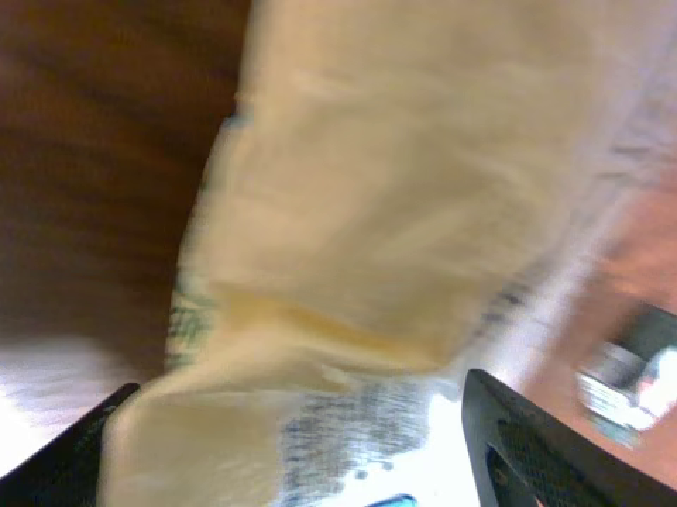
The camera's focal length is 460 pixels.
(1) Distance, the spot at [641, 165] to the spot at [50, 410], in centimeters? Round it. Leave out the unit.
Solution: 26
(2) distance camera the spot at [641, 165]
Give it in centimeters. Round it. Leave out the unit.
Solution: 23
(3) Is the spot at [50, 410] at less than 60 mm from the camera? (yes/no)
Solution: no
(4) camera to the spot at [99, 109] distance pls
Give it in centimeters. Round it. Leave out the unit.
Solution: 8
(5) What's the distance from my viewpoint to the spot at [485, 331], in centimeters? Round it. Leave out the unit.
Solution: 20
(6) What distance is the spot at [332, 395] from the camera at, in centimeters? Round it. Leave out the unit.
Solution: 14
